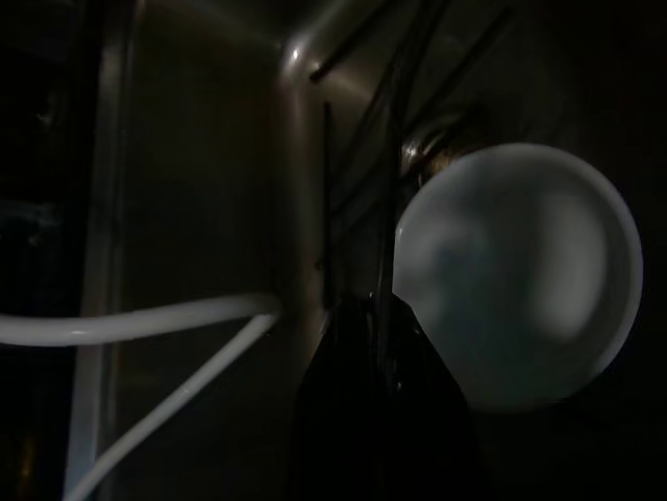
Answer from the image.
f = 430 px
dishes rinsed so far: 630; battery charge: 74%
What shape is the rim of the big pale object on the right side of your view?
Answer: Its rim is round, like a circle.
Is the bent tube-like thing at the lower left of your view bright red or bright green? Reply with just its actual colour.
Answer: White
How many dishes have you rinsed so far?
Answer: I have rinsed 630 dishes so far.
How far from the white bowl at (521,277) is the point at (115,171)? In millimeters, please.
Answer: 322
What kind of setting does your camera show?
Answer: A dim metal sink
